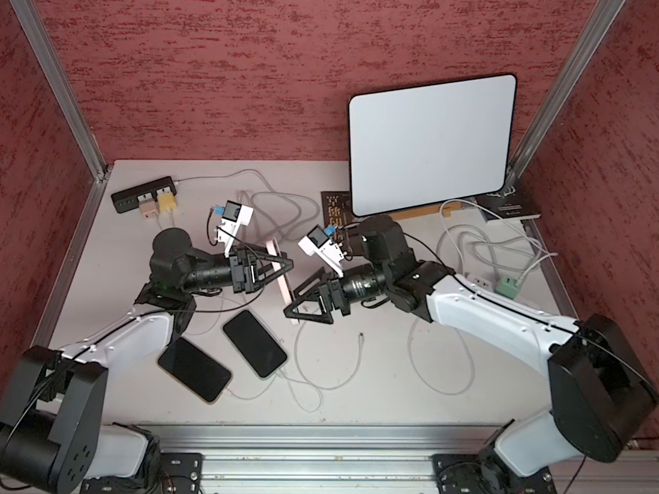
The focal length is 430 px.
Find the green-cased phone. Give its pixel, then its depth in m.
(255, 343), 0.899 m
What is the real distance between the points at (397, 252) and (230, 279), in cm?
26.2
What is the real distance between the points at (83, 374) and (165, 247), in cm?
23.3
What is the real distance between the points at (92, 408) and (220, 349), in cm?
47.6
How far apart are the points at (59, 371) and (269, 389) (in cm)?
46.6
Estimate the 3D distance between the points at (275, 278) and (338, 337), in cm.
30.2
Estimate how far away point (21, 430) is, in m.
0.438
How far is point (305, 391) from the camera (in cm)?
85.0
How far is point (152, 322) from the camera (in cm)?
60.1
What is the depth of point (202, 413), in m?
0.830
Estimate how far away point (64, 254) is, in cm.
110.8
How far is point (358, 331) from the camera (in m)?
0.924
